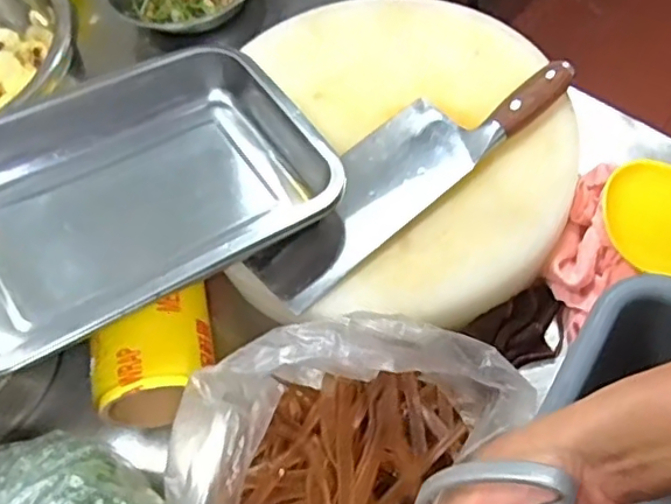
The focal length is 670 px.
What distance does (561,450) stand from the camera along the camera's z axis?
12.01 inches

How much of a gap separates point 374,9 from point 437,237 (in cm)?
27.4

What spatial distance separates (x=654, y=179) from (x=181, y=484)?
1.538ft

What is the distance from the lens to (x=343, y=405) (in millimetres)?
514

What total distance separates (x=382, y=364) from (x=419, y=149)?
247mm

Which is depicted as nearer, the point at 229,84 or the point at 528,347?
the point at 528,347

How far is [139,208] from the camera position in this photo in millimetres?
625

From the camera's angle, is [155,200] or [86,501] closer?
[86,501]

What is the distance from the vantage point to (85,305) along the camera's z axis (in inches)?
21.89

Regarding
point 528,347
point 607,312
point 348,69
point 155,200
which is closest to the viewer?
point 607,312

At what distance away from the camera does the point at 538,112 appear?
1.991ft

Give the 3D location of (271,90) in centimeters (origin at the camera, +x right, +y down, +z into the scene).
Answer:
(-5.0, -13.5, 59.4)

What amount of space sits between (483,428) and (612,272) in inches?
8.39

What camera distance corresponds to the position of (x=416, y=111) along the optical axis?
0.62m

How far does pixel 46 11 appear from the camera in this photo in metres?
0.74

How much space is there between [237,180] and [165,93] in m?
0.09

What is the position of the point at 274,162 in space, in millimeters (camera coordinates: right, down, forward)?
(-49, -77, 611)

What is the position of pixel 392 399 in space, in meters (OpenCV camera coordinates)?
(0.045, 0.114, 0.515)

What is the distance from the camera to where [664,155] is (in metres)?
0.67

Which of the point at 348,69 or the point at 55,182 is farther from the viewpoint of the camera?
the point at 348,69

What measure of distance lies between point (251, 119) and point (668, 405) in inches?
17.48

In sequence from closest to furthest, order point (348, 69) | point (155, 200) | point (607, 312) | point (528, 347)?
point (607, 312) → point (528, 347) → point (155, 200) → point (348, 69)

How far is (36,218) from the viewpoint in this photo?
1.955 feet
